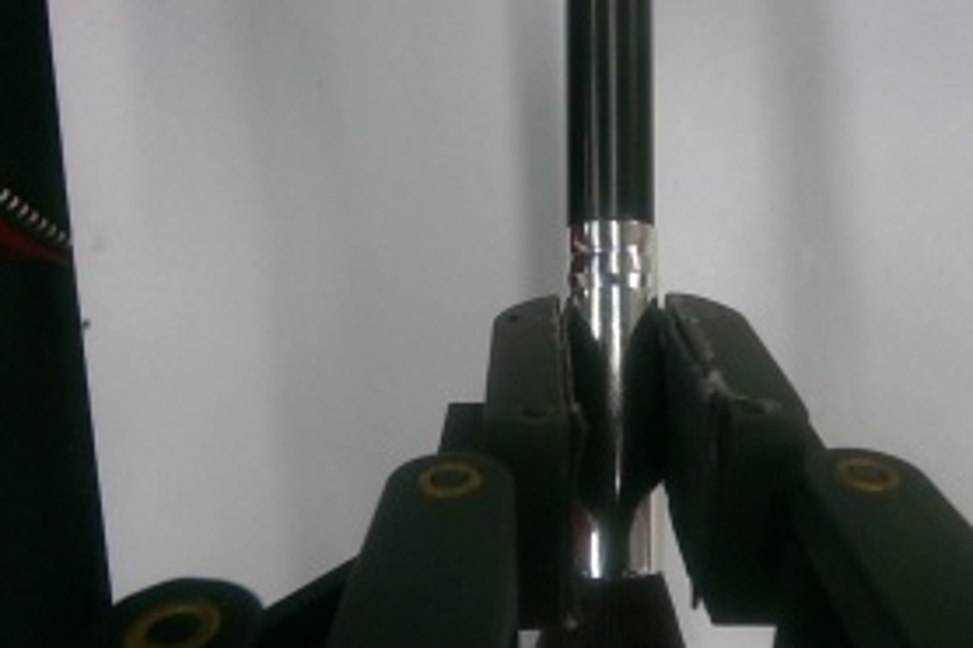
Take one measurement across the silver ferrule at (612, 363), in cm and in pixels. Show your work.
Actual size ≈ 4.1 cm
Edges: (612, 222), (612, 576)
Size in pixels = 576 - 222 = 354 px
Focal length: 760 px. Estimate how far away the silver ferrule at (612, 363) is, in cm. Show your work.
Depth = focal length · actual size / size in pixels = 760 · 4.1 / 354 = 8.8 cm
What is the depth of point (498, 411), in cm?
7.5
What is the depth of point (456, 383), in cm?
17.2
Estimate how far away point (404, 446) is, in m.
0.172
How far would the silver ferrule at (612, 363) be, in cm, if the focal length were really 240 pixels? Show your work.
Depth = focal length · actual size / size in pixels = 240 · 4.1 / 354 = 2.8 cm
